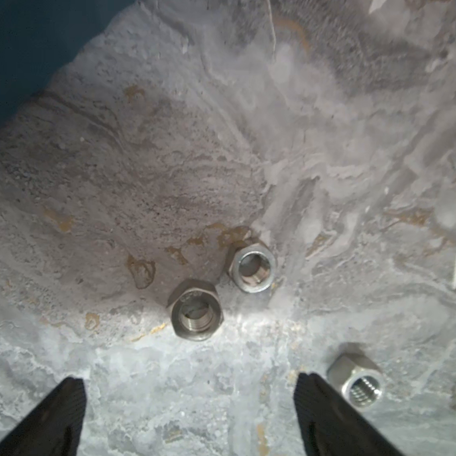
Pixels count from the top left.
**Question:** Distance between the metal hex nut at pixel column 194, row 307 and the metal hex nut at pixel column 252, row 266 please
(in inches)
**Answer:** Approximately 1.3 inches.

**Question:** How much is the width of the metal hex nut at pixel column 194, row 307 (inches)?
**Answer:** Approximately 0.9 inches.

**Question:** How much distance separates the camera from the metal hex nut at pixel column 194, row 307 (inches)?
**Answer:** Approximately 5.1 inches.

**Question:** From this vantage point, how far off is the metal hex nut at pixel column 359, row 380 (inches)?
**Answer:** Approximately 5.7 inches.

